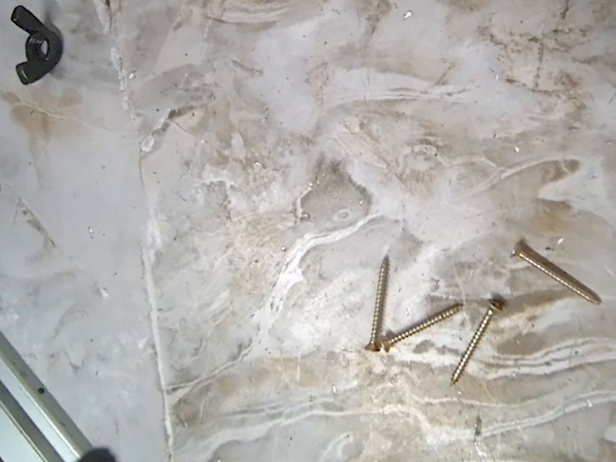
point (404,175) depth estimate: 26.6 centimeters
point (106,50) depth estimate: 33.6 centimeters
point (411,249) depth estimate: 26.7 centimeters
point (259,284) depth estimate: 30.3 centimeters
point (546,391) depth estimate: 24.5 centimeters
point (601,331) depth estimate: 23.3 centimeters
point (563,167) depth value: 23.4 centimeters
